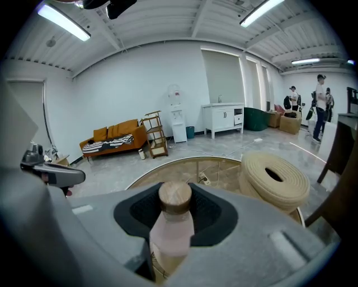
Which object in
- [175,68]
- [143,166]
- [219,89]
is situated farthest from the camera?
[219,89]

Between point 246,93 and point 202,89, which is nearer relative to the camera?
point 202,89

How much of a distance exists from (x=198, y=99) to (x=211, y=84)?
62.9 centimetres

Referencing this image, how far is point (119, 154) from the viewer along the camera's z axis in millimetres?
1790

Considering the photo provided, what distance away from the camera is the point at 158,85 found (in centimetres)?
181.1

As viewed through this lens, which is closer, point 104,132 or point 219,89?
point 104,132

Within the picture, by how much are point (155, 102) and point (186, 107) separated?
770 mm

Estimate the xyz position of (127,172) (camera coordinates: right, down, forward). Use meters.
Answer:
(-0.717, 0.454, 1.104)

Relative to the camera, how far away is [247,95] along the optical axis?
2148mm

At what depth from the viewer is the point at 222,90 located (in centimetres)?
205.7

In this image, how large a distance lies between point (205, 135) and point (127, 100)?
2.19m

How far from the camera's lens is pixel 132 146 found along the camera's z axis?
4.996 feet

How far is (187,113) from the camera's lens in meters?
2.10

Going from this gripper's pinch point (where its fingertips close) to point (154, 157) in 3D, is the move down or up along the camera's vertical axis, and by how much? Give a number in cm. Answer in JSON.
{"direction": "down", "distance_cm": 23.0}

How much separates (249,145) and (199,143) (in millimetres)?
976

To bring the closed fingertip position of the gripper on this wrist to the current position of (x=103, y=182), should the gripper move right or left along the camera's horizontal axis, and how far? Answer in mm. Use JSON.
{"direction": "left", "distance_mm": 1004}

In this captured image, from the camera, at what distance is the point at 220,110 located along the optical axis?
1.68 metres

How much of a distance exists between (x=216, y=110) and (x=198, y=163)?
5.338 feet

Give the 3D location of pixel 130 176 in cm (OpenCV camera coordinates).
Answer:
(-60.6, 47.1, 100.3)

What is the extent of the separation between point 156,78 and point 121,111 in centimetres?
119.8

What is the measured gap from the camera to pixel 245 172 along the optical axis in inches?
7.73

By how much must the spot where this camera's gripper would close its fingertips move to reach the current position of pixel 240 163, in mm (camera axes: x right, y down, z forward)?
(299, 51, 223)

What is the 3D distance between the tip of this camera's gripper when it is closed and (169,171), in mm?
356

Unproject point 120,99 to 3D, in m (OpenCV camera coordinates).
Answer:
(-1.408, -1.048, 1.800)

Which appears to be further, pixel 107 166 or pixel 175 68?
pixel 175 68

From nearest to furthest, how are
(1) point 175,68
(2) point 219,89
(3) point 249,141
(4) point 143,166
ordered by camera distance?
(4) point 143,166 < (3) point 249,141 < (1) point 175,68 < (2) point 219,89

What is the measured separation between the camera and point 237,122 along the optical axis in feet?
5.96
